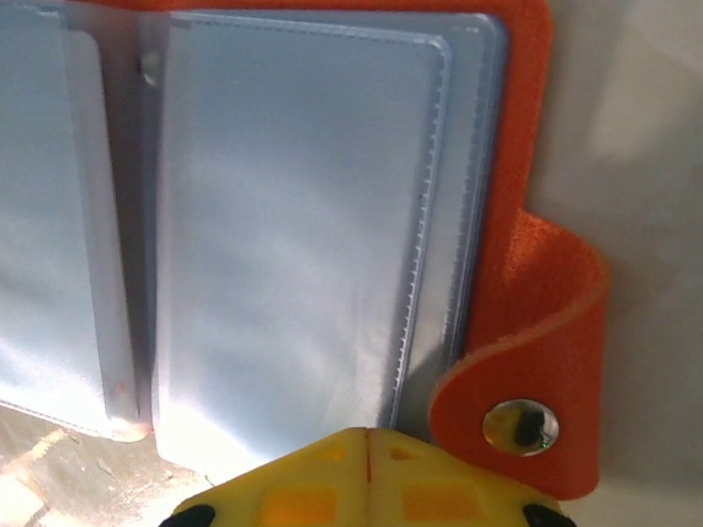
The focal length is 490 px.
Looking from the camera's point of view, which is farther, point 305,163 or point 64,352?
point 64,352

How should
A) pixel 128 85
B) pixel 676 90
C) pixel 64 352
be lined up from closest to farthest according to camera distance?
pixel 676 90 → pixel 128 85 → pixel 64 352

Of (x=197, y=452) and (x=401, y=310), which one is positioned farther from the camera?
(x=197, y=452)

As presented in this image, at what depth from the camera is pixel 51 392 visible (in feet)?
0.385

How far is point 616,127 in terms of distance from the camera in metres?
0.064

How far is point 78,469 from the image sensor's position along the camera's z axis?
172 mm

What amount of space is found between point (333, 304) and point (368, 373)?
0.54 inches

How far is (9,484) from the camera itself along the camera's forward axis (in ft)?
0.685

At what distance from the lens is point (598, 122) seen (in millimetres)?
64

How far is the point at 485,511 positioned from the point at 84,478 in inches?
6.38

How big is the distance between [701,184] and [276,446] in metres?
0.085

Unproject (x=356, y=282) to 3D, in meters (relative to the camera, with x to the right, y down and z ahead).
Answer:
(0.001, 0.003, 0.080)

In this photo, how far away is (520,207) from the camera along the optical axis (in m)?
0.068

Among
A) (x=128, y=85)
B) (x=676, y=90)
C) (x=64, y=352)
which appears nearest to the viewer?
(x=676, y=90)

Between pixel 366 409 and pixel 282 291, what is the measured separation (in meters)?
0.026

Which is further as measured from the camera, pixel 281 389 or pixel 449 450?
pixel 281 389

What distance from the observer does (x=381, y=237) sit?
7.6 cm

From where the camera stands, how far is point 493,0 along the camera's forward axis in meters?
0.064

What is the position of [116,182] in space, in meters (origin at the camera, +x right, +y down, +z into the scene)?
(-0.046, -0.016, 0.095)

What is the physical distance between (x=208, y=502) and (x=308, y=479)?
1.4 centimetres

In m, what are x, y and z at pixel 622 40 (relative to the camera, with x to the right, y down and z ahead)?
(0.035, -0.029, 0.061)

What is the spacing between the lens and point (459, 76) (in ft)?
0.215

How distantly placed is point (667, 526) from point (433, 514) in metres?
0.037
